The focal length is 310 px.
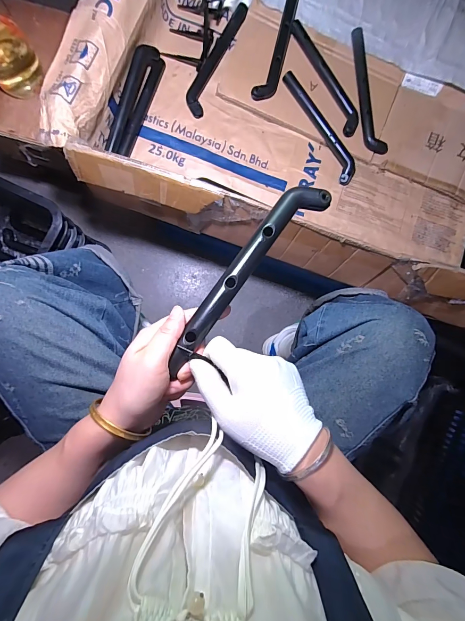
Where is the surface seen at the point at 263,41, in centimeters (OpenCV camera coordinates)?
(6.1, -53.5, 62.0)

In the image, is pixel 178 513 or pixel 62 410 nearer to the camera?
pixel 178 513

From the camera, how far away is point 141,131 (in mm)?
617

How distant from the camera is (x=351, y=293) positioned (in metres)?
0.631

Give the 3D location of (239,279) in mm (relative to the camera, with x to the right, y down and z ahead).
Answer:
(7, -31, 309)

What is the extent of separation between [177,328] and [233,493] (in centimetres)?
14.7

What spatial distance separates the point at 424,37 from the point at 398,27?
0.056 meters

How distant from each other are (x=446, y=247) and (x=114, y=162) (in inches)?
26.76

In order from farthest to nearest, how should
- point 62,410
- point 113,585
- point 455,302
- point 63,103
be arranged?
point 455,302, point 63,103, point 62,410, point 113,585

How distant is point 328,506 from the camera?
26.7 cm

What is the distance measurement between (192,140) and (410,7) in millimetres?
503

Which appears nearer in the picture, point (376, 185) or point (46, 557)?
point (46, 557)

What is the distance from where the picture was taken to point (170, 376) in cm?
29.3

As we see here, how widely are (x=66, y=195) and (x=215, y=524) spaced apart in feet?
2.779

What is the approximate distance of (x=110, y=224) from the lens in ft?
2.716

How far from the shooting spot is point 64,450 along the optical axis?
280mm

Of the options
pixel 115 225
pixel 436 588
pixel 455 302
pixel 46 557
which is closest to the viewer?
pixel 46 557

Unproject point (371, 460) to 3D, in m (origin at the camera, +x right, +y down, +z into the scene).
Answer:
(0.358, 0.385, 0.802)

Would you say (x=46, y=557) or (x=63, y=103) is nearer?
(x=46, y=557)

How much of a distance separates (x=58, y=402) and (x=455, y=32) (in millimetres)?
973

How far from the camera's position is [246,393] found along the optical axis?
0.273m

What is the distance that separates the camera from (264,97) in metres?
0.617

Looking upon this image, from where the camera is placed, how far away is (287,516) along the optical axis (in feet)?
0.836
